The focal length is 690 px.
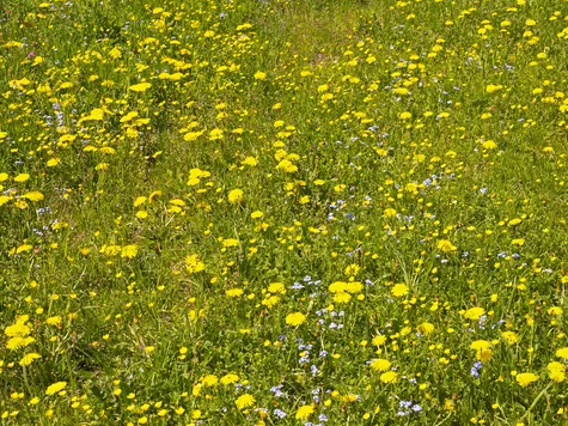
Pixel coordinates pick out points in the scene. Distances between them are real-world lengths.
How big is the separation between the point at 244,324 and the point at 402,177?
1784 mm

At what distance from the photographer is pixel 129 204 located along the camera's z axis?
17.1ft

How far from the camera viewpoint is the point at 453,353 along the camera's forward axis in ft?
12.1

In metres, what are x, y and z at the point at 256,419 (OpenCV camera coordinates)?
(-0.14, 1.01, 3.42)

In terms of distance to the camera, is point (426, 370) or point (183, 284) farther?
point (183, 284)

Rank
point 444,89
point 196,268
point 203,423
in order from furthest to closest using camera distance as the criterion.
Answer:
1. point 444,89
2. point 196,268
3. point 203,423

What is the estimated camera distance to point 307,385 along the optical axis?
3.62 m

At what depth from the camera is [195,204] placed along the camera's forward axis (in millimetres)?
5043

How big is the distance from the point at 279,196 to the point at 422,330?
5.75 ft

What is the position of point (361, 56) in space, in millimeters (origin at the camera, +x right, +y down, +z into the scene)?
(770, -1546, 6868)

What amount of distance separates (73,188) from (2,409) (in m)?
2.20

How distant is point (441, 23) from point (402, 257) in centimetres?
380

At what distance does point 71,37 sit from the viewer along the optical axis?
706 cm

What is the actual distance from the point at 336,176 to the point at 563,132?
193cm

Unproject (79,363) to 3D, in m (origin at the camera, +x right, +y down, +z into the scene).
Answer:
(-1.18, 0.86, 4.01)

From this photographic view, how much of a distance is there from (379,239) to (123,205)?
197 centimetres

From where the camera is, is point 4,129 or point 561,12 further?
point 561,12

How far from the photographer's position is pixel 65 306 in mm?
4239

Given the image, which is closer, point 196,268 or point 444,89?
point 196,268

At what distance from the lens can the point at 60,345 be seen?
3945mm

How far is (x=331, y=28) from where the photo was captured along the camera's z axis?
751 centimetres

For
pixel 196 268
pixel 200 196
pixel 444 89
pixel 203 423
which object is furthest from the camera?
pixel 444 89

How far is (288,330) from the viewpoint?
3.96 meters
